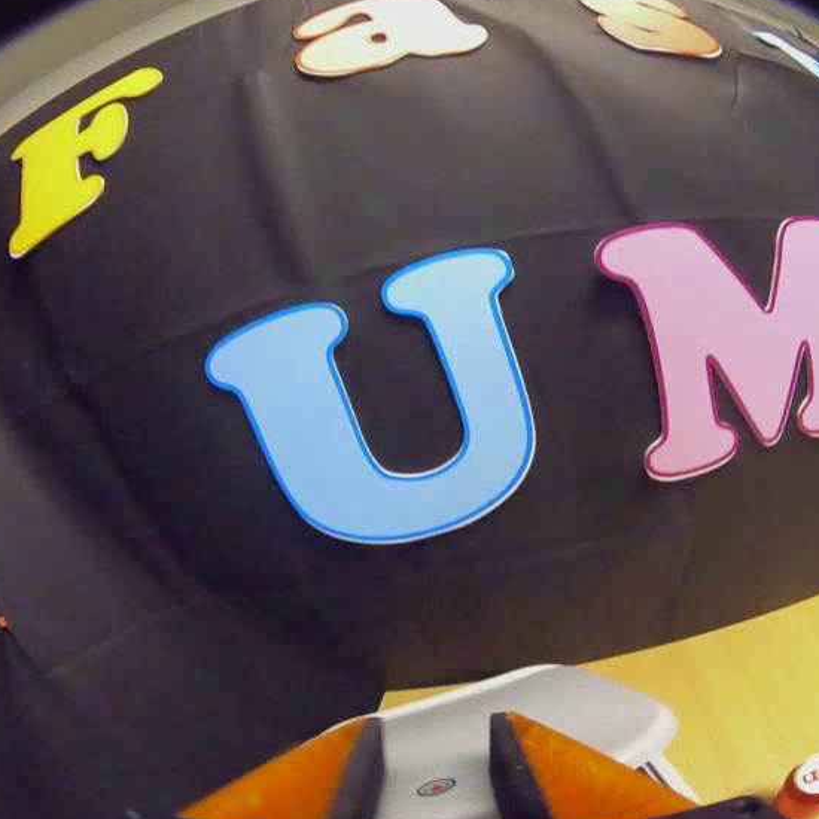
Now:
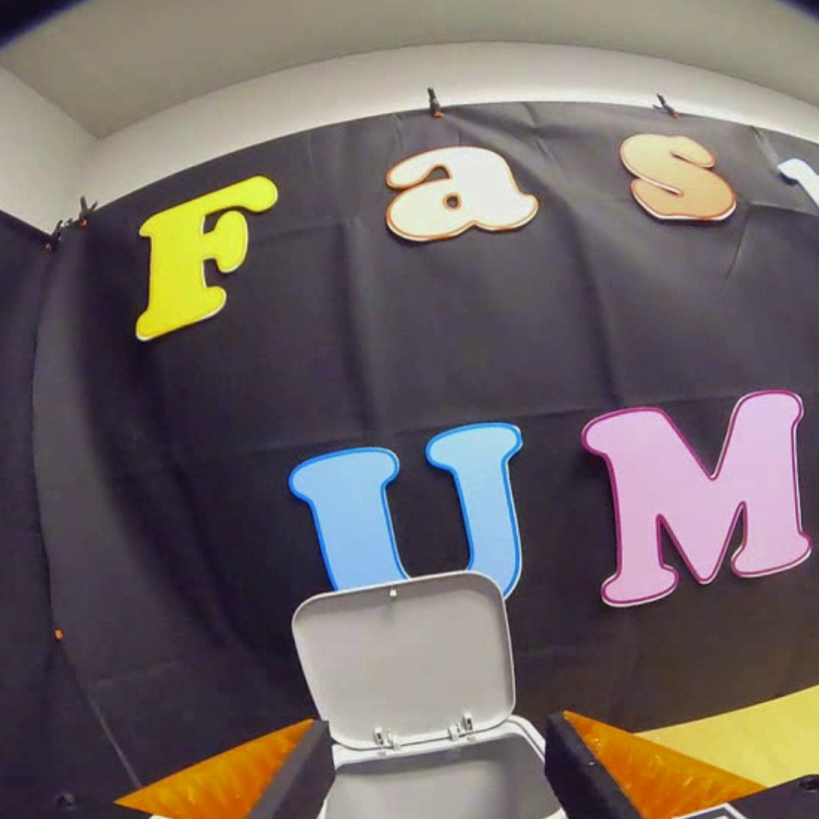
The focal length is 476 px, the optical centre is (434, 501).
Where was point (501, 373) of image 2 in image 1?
[471, 191]
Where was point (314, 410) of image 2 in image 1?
[226, 274]
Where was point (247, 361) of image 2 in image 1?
[136, 240]
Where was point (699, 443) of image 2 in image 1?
[744, 267]
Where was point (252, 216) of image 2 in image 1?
[133, 101]
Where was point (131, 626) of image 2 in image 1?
[76, 595]
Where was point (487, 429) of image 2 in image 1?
[463, 258]
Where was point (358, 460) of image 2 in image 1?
[291, 323]
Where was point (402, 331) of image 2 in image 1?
[326, 158]
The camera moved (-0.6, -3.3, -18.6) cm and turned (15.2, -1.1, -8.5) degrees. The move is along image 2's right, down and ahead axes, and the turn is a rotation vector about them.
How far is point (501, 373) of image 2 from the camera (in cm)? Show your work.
Match in image 1: (471, 191)
Lens distortion: too large to triangulate
Estimated depth ~ 66.3 cm
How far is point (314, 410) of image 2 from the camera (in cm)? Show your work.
Match in image 1: (226, 274)
Lens distortion: too large to triangulate
Estimated depth ~ 68.0 cm
